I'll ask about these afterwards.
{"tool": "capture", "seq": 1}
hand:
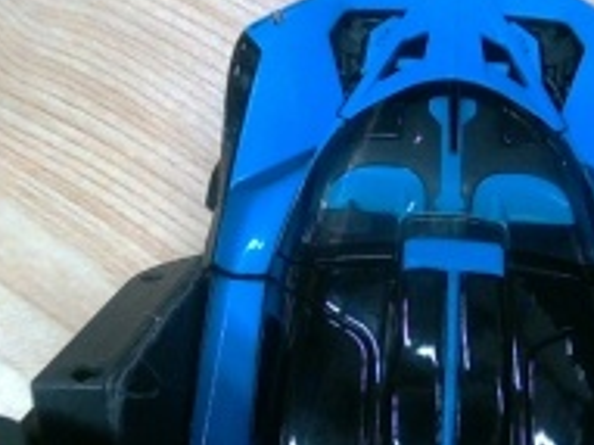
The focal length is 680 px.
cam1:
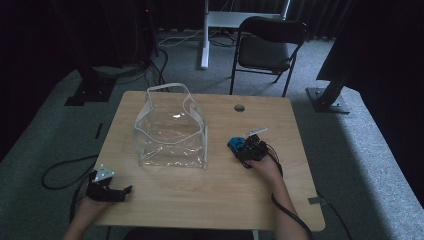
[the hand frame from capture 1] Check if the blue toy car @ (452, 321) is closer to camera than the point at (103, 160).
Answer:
Yes
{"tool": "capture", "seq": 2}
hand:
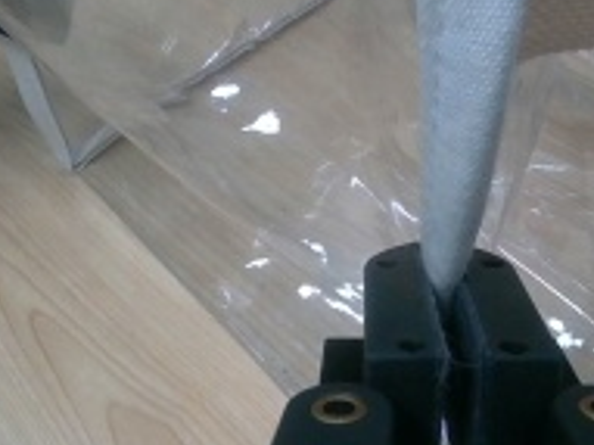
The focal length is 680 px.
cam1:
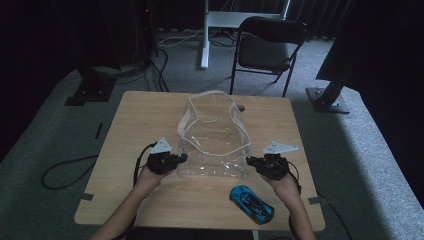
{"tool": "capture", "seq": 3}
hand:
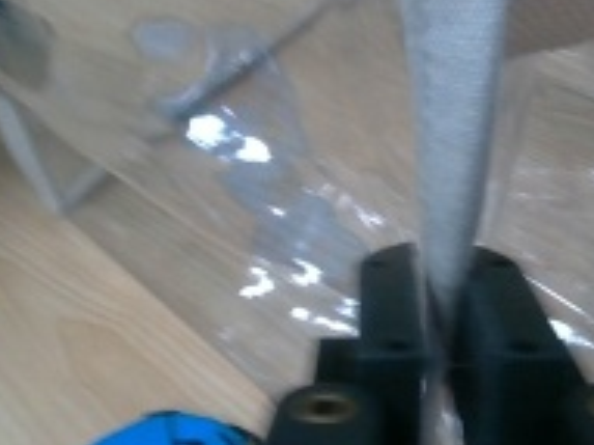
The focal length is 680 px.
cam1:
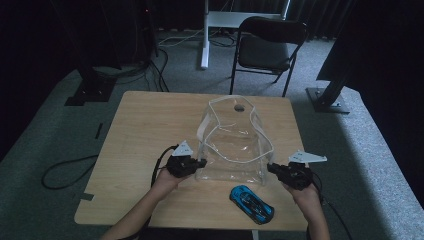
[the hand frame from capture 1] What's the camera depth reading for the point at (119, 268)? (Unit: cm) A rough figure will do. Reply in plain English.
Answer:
It's roughly 12 cm from the lens.
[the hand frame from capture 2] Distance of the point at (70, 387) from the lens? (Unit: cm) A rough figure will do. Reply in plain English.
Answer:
Maybe 25 cm.
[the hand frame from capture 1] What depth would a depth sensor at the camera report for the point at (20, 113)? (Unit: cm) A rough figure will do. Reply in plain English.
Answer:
14 cm or so.
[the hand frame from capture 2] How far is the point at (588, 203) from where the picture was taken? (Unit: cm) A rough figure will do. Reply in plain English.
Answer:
About 26 cm.
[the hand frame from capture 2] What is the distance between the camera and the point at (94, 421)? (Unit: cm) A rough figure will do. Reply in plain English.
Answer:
Maybe 24 cm.
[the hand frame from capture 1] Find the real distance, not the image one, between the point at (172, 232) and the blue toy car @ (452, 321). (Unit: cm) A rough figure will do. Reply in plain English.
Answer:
6 cm
